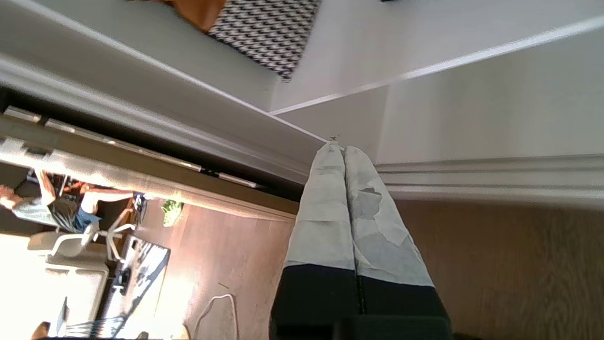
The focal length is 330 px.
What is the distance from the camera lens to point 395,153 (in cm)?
109.2

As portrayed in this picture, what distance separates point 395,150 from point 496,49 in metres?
0.660

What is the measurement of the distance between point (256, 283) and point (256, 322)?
17.2 centimetres

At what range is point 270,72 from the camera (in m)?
0.873

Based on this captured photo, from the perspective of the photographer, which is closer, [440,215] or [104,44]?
[104,44]

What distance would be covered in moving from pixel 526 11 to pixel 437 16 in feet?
0.456

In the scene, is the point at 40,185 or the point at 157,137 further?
the point at 40,185

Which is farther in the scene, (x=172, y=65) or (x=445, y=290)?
(x=445, y=290)

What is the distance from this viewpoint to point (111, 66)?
0.667 metres

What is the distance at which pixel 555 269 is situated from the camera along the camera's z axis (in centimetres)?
74.3

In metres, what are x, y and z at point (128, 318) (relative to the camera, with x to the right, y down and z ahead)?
(-1.450, 1.242, 2.794)

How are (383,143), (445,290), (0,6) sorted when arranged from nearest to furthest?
(0,6) → (445,290) → (383,143)

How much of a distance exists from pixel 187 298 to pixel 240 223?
0.670m

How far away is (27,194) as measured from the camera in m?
2.829

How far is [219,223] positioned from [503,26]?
188.5cm

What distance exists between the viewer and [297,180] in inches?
40.21

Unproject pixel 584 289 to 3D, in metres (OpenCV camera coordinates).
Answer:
(0.611, 0.258, 0.695)

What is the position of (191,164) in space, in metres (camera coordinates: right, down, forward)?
(-0.314, -0.015, 0.958)

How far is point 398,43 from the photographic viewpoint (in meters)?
0.593

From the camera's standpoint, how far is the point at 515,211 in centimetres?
84.1

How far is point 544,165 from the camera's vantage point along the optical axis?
757 millimetres

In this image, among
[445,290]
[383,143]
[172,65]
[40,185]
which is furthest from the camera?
[40,185]

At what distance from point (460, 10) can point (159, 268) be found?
104.51 inches
